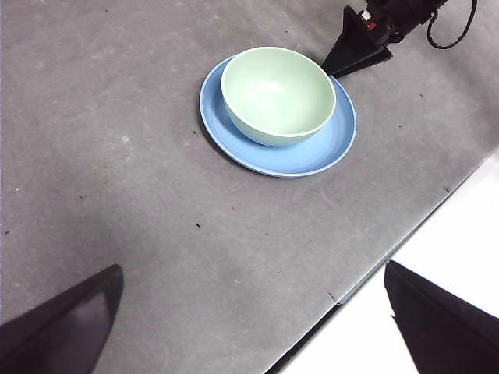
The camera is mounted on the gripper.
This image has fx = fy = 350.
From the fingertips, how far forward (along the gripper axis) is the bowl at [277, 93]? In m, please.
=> Close to 0.391 m.
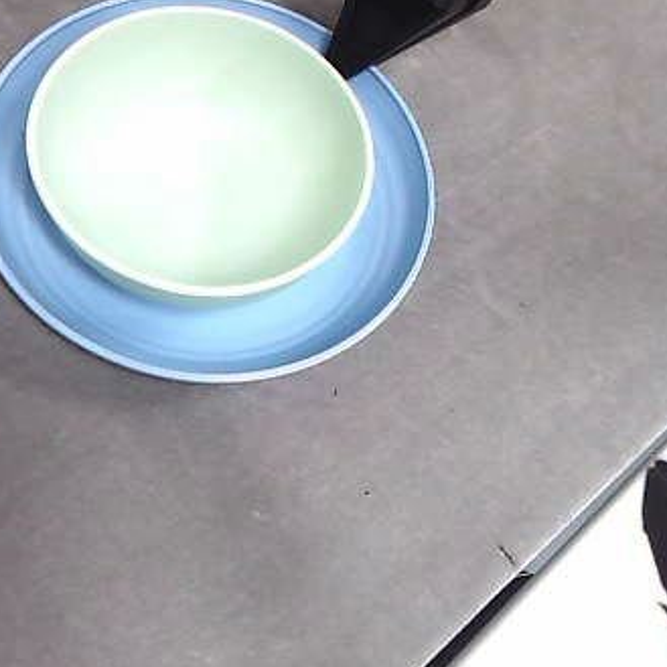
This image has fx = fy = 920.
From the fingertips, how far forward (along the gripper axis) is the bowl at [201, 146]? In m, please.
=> Close to 0.313 m.
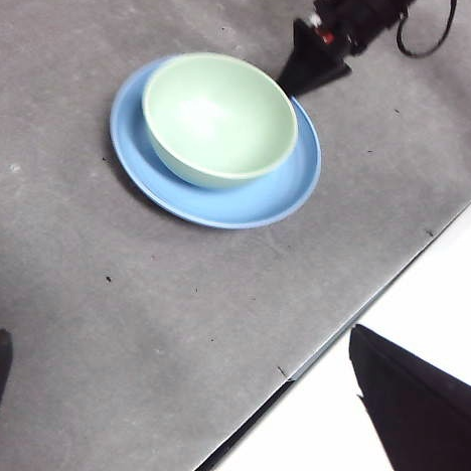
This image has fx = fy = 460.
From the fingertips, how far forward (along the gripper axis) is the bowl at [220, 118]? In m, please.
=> Close to 0.384 m.
